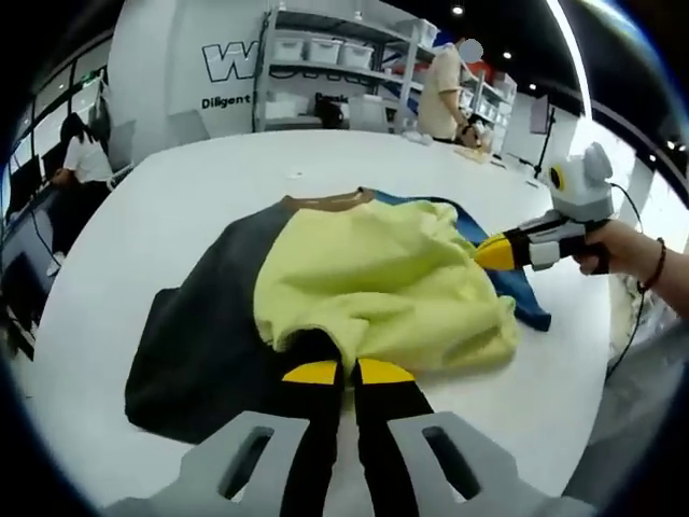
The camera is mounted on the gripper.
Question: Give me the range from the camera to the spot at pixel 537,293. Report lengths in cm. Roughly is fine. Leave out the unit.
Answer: 23

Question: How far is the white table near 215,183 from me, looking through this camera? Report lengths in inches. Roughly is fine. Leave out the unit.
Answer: 14

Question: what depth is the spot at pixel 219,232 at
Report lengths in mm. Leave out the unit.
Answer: 241

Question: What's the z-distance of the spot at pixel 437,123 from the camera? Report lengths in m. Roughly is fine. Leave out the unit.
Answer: 1.24

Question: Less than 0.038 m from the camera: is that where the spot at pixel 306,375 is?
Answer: no

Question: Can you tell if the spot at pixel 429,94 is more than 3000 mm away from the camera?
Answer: no

